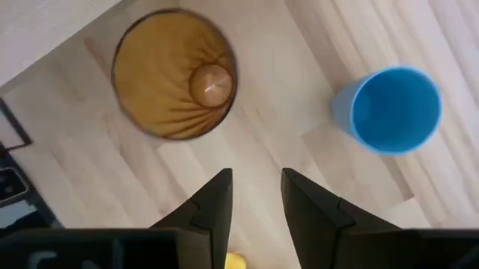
Prompt: What's the sideways correction so the jaws line up with the blue cup near (393, 108) in mm?
Response: right 164

Prompt: Report the distance the blue cup near (393, 108) lies ahead of the fingertips along the gripper's heading. I need it in mm. Leave out the unit.
Response: 168

